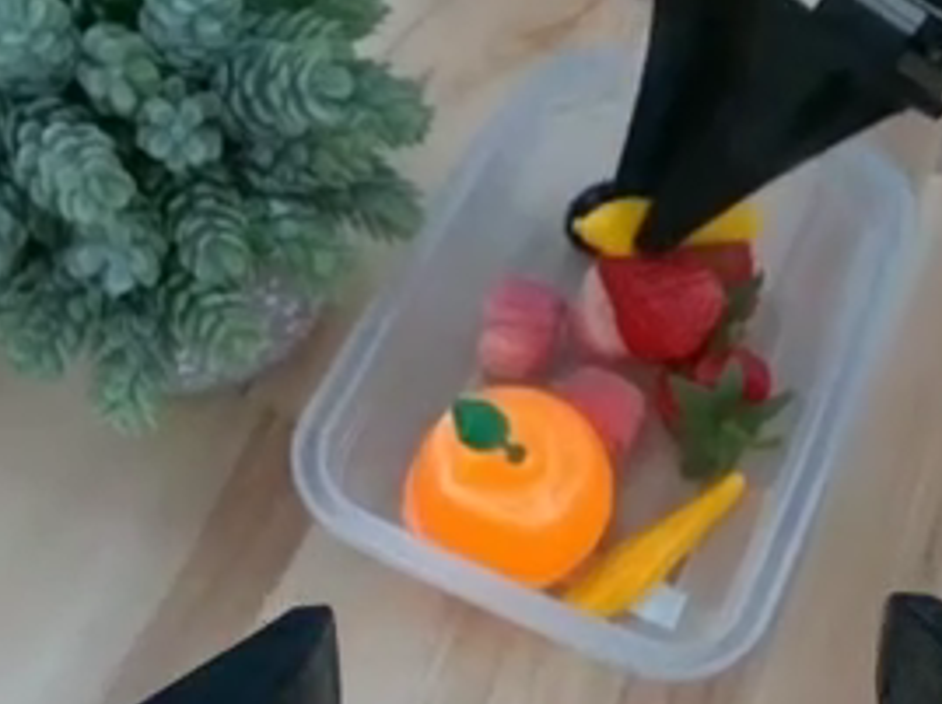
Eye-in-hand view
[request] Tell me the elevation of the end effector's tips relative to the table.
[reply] 194mm
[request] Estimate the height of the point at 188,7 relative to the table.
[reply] 135mm
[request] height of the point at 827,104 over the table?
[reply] 106mm
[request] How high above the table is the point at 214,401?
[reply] 0mm
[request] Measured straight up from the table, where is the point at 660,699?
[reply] 0mm
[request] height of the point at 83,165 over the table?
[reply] 120mm
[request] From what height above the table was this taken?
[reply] 300mm
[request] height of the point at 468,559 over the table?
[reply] 35mm
